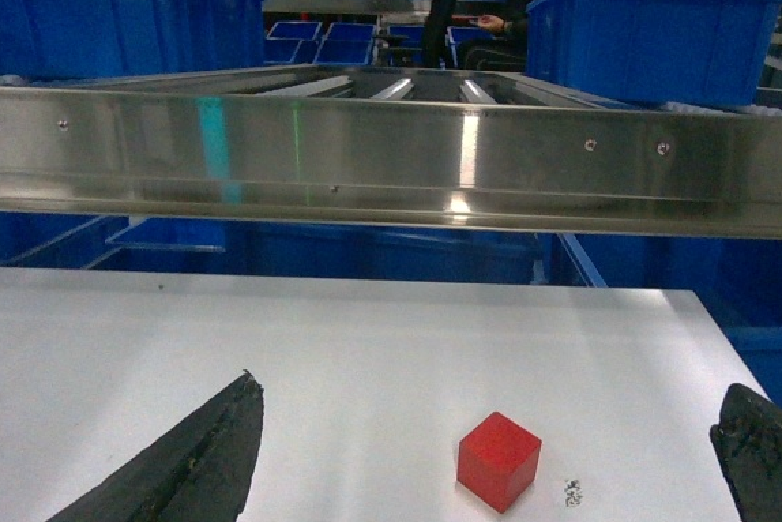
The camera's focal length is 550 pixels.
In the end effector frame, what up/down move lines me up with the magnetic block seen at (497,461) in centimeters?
Down by 17.7 centimetres.
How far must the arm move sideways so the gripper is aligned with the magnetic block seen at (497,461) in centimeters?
Right by 2.2 centimetres.
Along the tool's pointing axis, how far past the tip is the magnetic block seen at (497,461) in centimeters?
13.7 centimetres.
